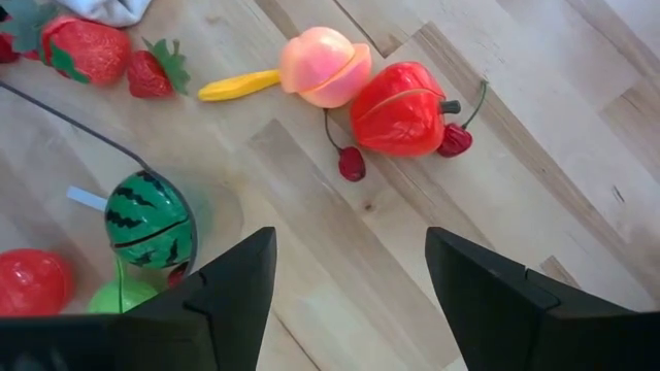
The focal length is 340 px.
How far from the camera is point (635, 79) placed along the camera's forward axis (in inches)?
9.27

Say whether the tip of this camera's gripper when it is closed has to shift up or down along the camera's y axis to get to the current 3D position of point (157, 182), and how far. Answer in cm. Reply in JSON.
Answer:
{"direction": "up", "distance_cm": 1.9}

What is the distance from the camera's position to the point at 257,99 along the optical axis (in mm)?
248

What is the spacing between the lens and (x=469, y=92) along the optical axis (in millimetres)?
241

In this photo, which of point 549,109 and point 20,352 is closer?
point 20,352

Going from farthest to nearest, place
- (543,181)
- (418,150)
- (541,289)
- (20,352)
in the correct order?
1. (543,181)
2. (418,150)
3. (541,289)
4. (20,352)

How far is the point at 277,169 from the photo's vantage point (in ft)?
0.812

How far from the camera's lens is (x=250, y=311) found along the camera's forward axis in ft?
0.254

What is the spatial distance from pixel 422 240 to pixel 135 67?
231 millimetres

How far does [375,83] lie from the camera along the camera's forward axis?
204 mm

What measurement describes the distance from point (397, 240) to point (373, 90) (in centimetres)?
10.8

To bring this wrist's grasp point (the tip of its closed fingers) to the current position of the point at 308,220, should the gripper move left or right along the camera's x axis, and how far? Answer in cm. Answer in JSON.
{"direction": "left", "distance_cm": 2.5}

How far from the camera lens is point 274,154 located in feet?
0.812

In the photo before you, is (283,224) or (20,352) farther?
(283,224)

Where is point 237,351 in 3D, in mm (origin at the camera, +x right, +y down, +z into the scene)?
(-19, 35, 70)

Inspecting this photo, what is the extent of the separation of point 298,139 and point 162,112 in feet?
0.345

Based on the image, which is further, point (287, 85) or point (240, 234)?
point (240, 234)

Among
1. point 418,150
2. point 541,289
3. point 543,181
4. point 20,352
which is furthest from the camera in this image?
point 543,181

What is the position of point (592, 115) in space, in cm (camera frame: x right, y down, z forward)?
(18.8, -4.8, 23.7)

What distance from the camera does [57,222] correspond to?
0.254m

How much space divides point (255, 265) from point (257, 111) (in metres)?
0.187

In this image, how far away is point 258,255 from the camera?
83 mm

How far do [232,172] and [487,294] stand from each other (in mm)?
207

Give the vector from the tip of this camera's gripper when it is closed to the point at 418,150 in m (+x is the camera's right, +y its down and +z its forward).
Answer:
(0.045, -0.039, 0.099)

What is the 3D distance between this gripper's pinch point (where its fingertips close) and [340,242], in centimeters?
13.8

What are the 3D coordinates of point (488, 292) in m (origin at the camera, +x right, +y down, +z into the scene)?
(0.036, 0.024, 0.074)

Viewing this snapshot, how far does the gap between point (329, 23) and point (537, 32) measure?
0.493ft
